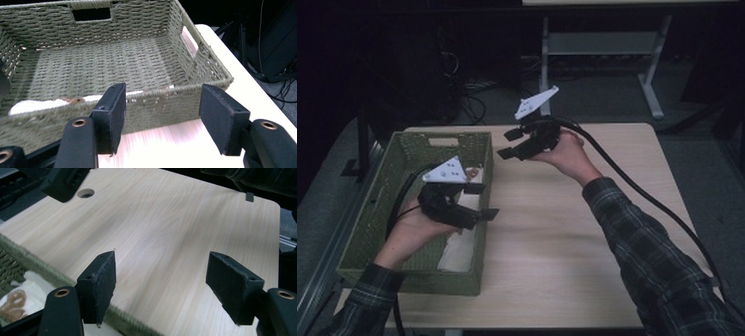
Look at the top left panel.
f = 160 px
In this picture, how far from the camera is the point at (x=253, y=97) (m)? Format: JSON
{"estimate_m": 0.330}

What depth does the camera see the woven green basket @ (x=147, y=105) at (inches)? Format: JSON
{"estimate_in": 7.9}

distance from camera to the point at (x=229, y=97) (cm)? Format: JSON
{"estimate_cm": 8.1}

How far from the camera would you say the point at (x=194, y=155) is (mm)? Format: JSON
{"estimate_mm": 254}

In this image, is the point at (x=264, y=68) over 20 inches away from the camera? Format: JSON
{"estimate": true}

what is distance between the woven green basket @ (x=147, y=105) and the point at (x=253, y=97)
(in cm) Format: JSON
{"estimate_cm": 26.1}

